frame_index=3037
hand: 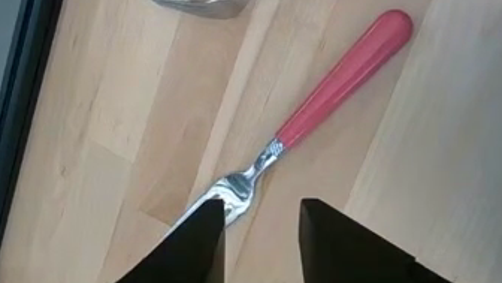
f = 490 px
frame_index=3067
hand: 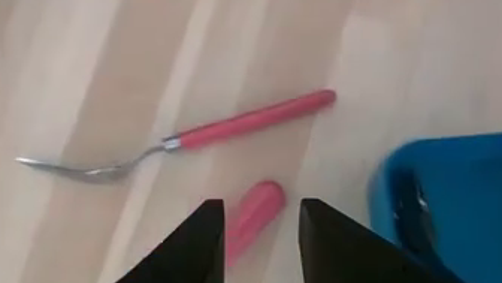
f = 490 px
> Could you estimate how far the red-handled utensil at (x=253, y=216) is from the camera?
28.6 centimeters
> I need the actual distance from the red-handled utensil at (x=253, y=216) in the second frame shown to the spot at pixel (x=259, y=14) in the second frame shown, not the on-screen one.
12.6 centimeters
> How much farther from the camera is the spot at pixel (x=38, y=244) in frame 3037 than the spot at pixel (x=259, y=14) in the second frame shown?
6.7 centimeters
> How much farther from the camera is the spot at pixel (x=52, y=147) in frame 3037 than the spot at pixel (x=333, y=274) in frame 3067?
27.6 centimeters
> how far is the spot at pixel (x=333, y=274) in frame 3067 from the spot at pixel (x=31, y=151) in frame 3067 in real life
26.4 centimeters
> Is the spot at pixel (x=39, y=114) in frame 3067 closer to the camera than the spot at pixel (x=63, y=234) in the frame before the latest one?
yes
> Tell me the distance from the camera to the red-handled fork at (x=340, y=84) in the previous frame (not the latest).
27.5 centimeters
